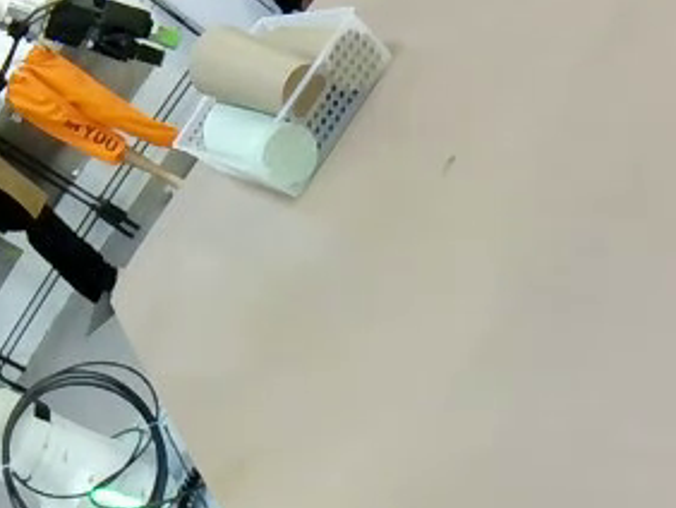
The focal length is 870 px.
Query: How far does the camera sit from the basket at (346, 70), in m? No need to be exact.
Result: 0.92 m.
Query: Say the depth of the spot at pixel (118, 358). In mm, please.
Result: 3498 mm.
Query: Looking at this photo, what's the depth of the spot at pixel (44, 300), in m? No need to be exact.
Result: 4.37 m.
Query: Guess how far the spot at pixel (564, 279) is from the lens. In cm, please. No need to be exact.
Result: 56 cm.
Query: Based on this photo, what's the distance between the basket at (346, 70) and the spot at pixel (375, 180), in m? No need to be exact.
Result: 0.17 m.
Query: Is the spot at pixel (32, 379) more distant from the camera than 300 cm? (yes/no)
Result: Yes.
